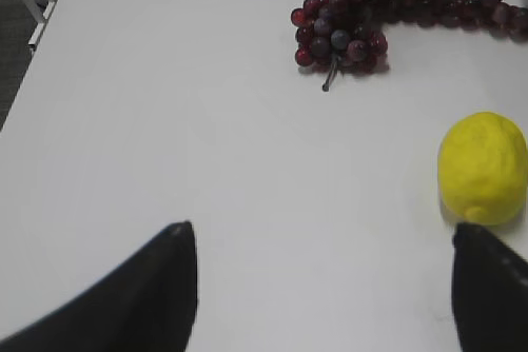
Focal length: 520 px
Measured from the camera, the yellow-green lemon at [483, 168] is three hundred thirty-six millimetres away.
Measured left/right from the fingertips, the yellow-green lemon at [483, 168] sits one hundred five millimetres to the right.
